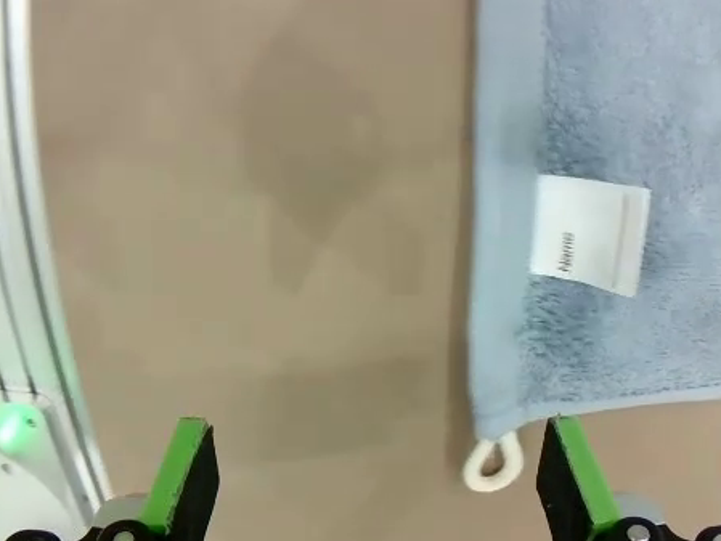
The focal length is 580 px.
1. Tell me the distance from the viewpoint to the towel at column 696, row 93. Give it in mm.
It's 147 mm away.
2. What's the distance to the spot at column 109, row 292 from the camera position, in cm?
Close to 18.1 cm.
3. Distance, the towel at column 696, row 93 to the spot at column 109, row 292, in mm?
Best guess: 194 mm.
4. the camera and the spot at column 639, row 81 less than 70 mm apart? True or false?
false
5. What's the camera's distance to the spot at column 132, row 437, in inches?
The depth is 8.0 in.
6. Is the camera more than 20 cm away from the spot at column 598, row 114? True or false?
false
